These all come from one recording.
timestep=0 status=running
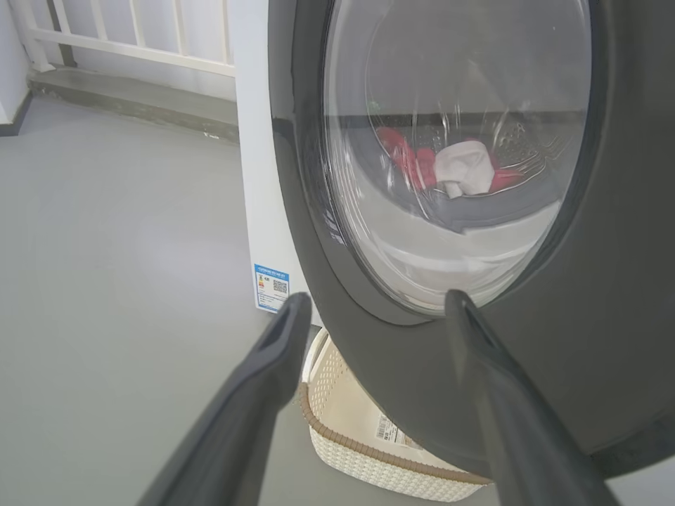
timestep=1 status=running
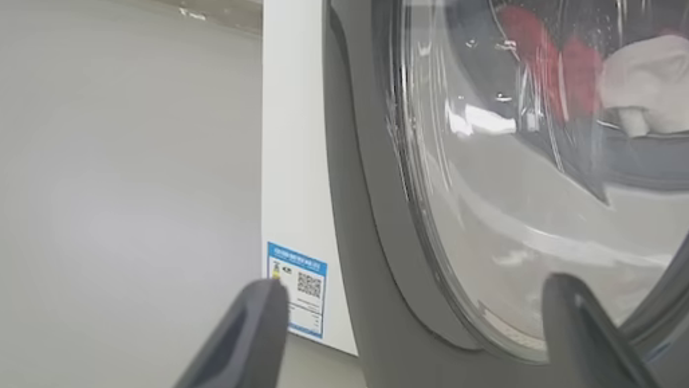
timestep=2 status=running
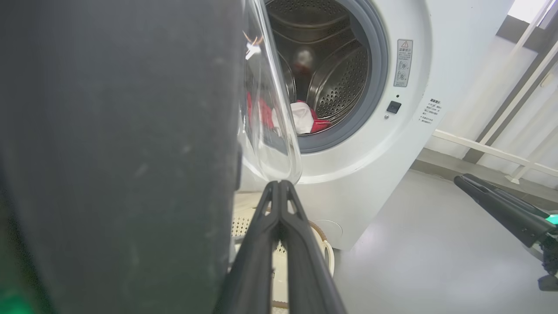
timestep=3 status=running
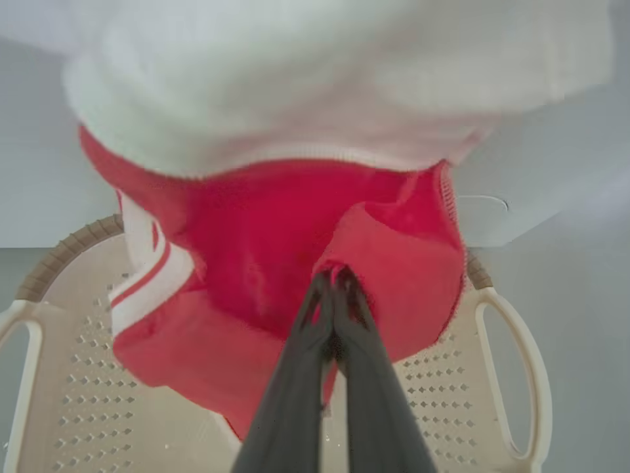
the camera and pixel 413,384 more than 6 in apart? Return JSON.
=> {"answer": true}
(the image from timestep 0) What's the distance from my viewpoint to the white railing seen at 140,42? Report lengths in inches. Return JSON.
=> {"answer_in": 53.4}
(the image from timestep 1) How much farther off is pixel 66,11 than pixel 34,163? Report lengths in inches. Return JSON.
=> {"answer_in": 19.3}
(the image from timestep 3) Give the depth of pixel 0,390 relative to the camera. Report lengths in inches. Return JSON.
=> {"answer_in": 10.6}
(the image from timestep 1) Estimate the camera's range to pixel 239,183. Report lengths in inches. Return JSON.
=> {"answer_in": 39.6}
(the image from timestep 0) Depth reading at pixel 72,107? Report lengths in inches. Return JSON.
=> {"answer_in": 63.0}
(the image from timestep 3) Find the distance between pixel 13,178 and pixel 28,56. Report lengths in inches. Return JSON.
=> {"answer_in": 4.2}
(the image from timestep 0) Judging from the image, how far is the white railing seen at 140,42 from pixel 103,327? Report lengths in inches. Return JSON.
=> {"answer_in": 46.5}
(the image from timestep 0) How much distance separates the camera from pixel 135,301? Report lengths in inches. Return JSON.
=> {"answer_in": 29.0}
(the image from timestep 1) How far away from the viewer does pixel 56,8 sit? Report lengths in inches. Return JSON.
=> {"answer_in": 59.4}
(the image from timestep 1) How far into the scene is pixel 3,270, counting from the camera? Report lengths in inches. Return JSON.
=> {"answer_in": 32.1}
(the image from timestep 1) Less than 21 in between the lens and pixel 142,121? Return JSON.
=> {"answer": false}
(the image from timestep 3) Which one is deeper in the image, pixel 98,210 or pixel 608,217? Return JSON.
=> {"answer": "pixel 608,217"}
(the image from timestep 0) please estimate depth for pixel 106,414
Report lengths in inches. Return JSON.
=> {"answer_in": 21.4}
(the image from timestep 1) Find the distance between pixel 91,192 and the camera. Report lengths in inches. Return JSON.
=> {"answer_in": 37.7}
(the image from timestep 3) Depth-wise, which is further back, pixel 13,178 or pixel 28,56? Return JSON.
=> {"answer": "pixel 13,178"}
